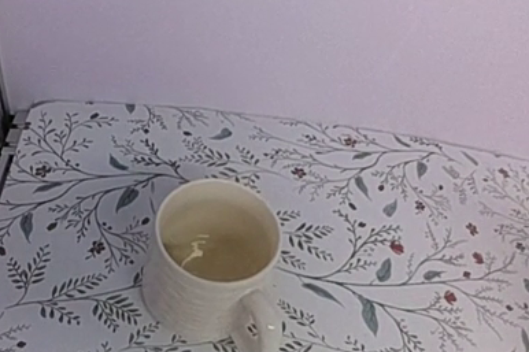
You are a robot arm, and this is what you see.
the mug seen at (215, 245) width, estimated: 3.6 in
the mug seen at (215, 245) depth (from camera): 15.0 in
